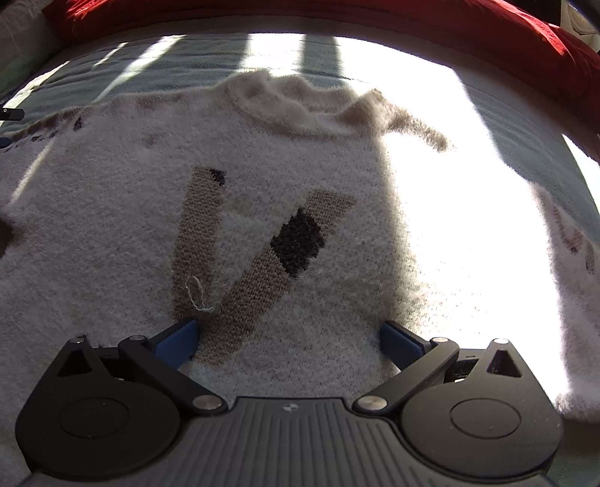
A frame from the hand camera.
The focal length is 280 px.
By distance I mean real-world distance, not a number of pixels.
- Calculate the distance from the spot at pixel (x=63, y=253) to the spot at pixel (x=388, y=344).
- 22.1 cm
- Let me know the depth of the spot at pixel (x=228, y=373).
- 12.9 cm
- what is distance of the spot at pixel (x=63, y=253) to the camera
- 15.6 cm
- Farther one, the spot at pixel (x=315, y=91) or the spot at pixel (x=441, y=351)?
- The spot at pixel (x=315, y=91)
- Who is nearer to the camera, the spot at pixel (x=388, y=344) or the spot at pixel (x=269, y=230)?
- The spot at pixel (x=388, y=344)
